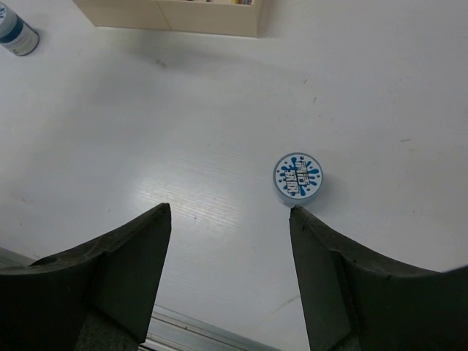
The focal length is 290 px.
**how far do the fingers have to go forward to get to the round blue-and-white cylinder located at (297,175)
(A) 152 mm
(B) 216 mm
(C) 432 mm
(D) 305 mm**
A

**Sideways move to line up with the round blue-and-white cylinder located at (297,175), please.
(A) right: 78 mm
(B) left: 78 mm**
A

